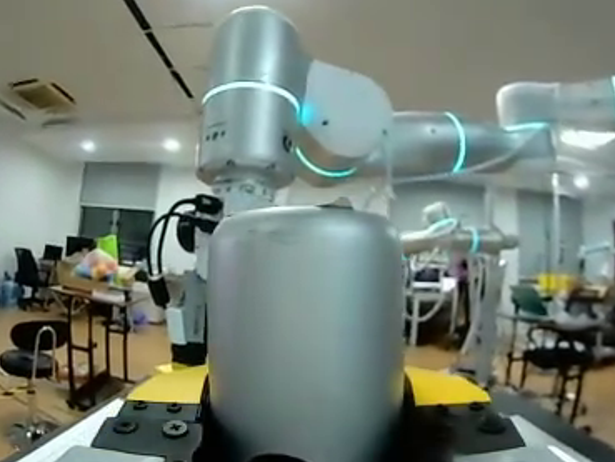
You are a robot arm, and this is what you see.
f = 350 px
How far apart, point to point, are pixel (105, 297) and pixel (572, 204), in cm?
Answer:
roughly 550.6 cm
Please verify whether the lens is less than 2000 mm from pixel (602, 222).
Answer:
no
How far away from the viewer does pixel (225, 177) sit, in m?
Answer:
roughly 0.314 m
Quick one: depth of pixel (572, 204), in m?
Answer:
roughly 4.052 m
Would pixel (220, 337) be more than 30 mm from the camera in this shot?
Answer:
yes
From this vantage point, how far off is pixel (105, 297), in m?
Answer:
roughly 1.636 m
